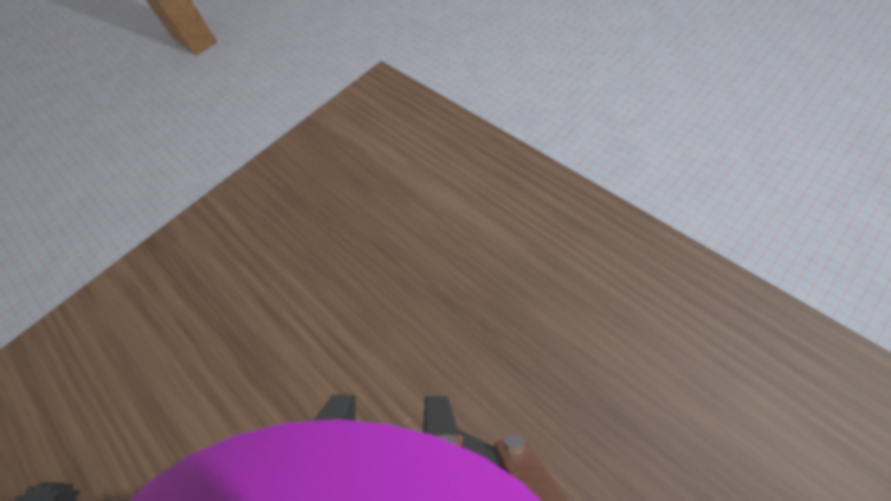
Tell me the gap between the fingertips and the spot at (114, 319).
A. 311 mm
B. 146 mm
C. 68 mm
A
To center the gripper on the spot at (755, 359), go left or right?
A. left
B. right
B
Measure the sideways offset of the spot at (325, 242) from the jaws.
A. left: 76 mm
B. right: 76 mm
A
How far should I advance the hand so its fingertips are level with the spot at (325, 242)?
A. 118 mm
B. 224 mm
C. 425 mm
B
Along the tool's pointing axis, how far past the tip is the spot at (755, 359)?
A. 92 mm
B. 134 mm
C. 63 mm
B
